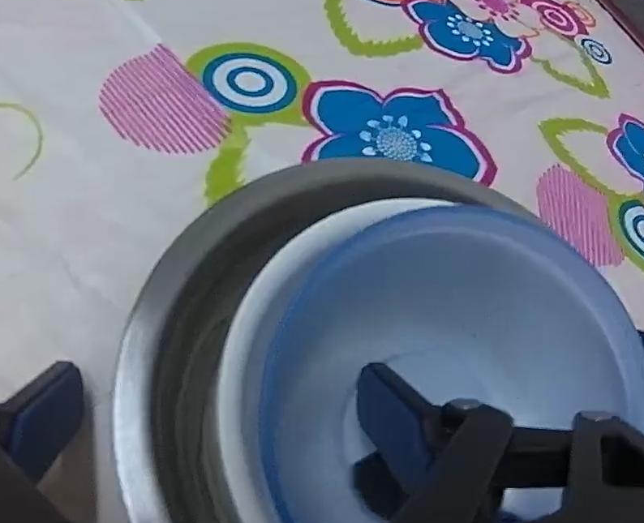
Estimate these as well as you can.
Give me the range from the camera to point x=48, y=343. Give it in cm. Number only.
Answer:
15.8
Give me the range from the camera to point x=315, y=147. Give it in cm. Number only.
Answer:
23.0
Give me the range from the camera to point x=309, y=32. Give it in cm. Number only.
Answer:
27.4
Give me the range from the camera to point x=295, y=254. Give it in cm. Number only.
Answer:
12.8
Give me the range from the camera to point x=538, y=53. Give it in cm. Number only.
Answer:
33.0
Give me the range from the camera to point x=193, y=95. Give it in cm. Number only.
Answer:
22.8
